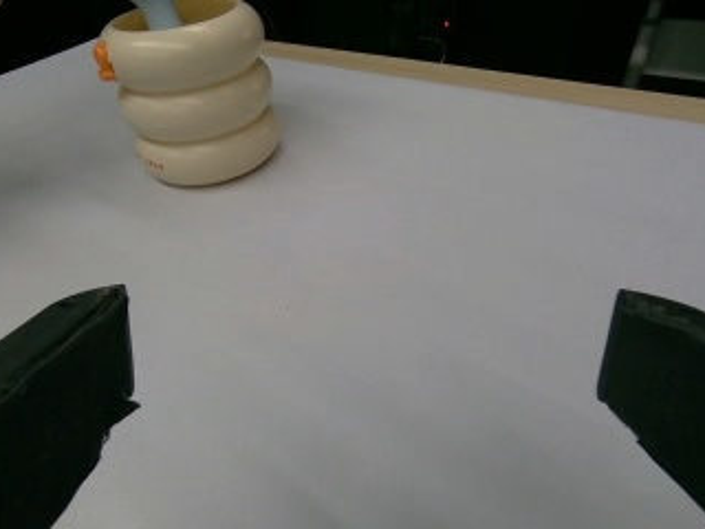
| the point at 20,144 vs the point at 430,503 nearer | point at 430,503 |
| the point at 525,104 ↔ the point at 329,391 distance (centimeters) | 29.1 |
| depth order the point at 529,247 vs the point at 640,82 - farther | point at 640,82 |
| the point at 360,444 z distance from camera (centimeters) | 17.9 |
